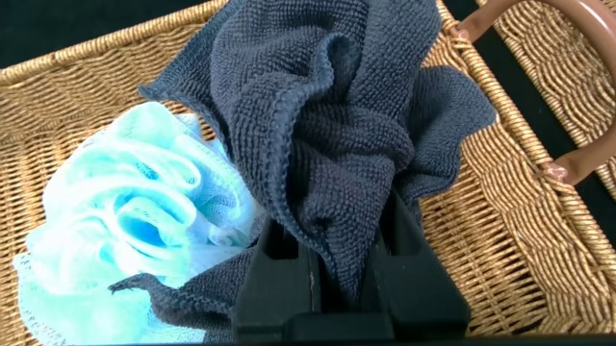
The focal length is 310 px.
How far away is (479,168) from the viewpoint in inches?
9.14

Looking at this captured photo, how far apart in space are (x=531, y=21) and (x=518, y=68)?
0.04 m

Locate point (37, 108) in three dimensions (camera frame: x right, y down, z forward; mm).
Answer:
(-209, -50, 243)

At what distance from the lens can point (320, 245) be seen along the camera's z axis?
3.15 inches

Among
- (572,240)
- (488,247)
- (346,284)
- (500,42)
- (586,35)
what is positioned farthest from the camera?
(500,42)

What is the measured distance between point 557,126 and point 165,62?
1.077 feet

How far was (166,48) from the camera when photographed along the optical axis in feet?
0.78

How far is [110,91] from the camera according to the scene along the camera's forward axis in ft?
0.83

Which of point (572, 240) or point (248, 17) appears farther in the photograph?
point (572, 240)

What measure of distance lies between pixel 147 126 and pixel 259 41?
0.10 meters

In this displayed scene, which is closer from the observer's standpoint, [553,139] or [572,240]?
[572,240]

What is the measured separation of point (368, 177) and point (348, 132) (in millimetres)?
13

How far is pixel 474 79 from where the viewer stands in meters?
0.21

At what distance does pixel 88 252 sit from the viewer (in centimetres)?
14.4

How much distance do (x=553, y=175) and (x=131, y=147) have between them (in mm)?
231

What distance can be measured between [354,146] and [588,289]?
19.0 cm

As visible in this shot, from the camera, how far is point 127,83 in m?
0.25

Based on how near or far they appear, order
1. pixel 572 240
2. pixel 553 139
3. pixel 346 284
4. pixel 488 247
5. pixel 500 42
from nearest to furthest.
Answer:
pixel 346 284 < pixel 572 240 < pixel 488 247 < pixel 553 139 < pixel 500 42

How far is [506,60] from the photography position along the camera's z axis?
0.28 meters

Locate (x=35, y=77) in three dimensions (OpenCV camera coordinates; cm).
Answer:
(-19.1, -6.8, 22.0)

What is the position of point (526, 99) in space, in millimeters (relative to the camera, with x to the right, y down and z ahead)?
(194, -63, 266)

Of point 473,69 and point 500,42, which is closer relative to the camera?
point 473,69

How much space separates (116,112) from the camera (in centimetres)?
27.2
